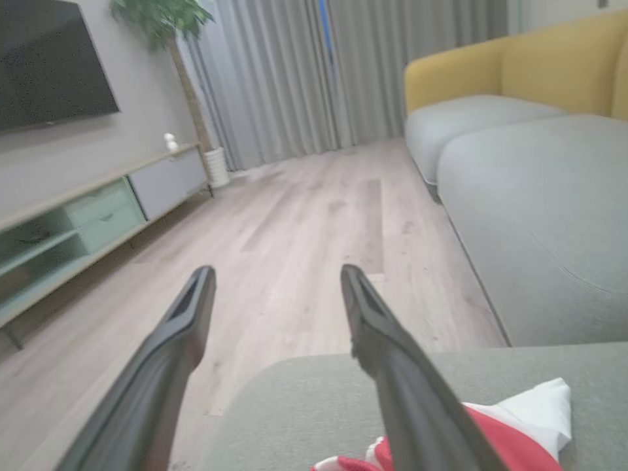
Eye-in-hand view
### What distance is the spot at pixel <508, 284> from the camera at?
Close to 26.7 in.

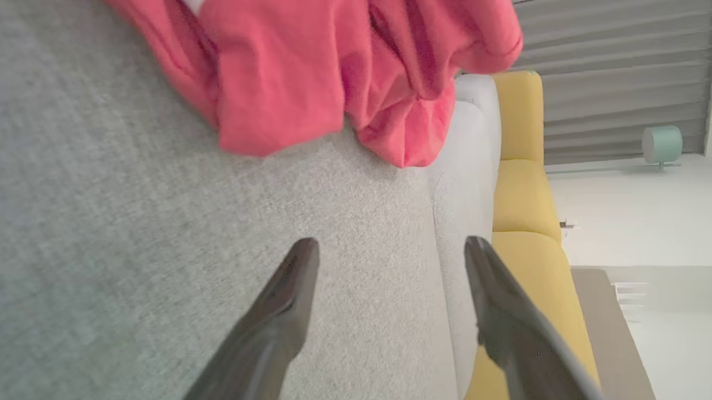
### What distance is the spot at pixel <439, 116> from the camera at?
Close to 11.2 in.

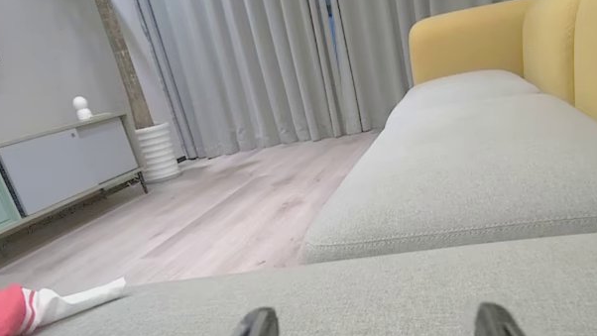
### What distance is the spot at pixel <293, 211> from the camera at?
Close to 84.7 in.

